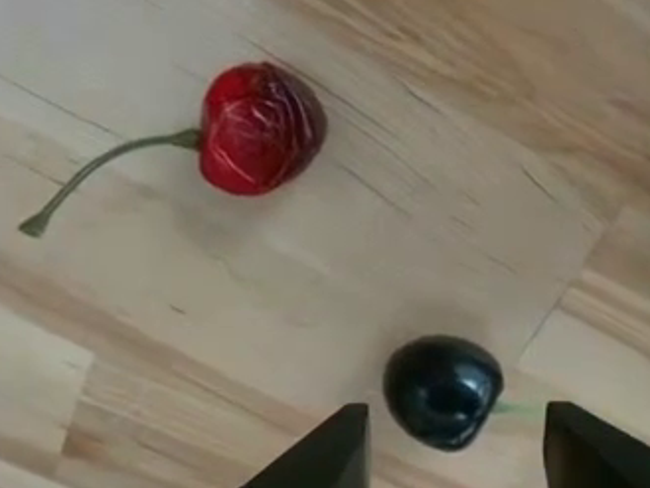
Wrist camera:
direction to move the dark cherry at (443,376) to reach the red cherry at (259,137), left or right: left
Sliding the red cherry at (259,137) over to the dark cherry at (443,376) would move it in the image in this vertical direction: down.
